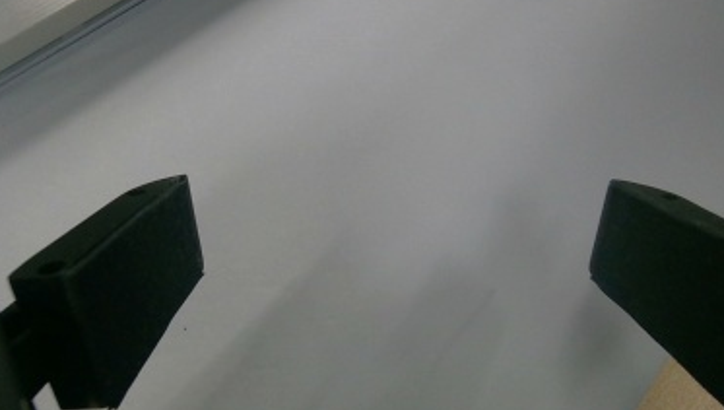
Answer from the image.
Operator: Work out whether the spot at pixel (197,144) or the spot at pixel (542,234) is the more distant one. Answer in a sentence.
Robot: The spot at pixel (197,144) is deeper.
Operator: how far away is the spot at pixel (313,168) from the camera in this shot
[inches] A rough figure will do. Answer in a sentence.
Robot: I'd estimate 6 inches.
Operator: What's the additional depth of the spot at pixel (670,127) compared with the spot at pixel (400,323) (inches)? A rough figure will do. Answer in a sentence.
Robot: My estimate is 1 inch.
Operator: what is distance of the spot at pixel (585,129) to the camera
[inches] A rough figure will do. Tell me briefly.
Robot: Roughly 6 inches from the viewpoint.
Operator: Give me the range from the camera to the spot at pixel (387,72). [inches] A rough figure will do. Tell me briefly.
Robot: 7 inches or so.
